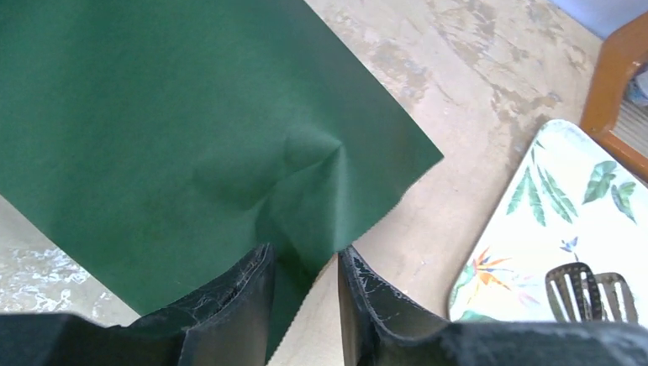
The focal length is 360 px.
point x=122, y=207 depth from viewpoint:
21cm
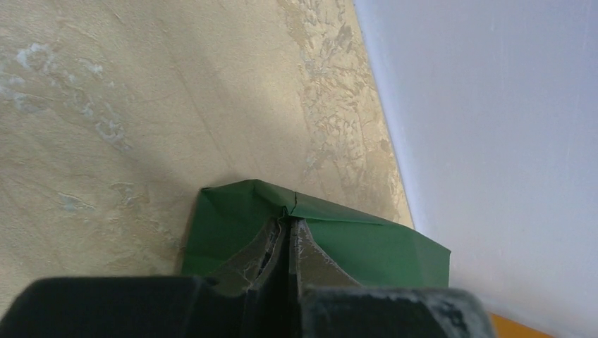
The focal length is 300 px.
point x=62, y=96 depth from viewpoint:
13cm
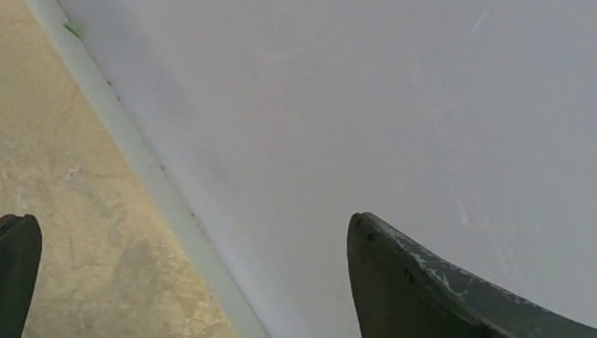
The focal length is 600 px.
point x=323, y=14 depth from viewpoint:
19cm
